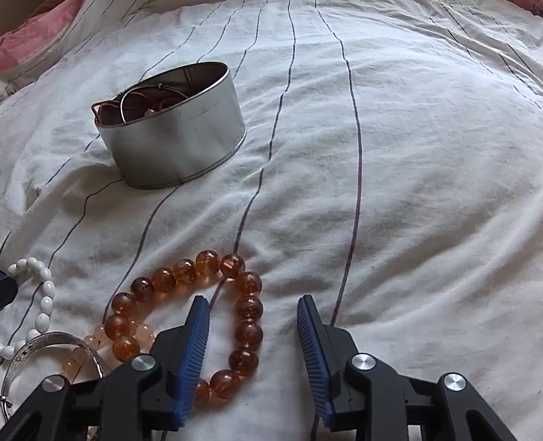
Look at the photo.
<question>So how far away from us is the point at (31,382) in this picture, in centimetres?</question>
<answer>9.8 centimetres</answer>
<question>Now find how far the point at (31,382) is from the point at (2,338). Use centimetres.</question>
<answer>3.9 centimetres</answer>
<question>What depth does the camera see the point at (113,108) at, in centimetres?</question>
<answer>19.7 centimetres</answer>
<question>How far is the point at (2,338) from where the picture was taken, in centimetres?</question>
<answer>11.1 centimetres</answer>
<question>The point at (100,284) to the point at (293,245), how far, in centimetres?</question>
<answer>9.8 centimetres</answer>
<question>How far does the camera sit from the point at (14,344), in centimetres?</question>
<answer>11.0 centimetres</answer>
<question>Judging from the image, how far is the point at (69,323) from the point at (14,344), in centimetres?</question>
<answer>4.2 centimetres</answer>
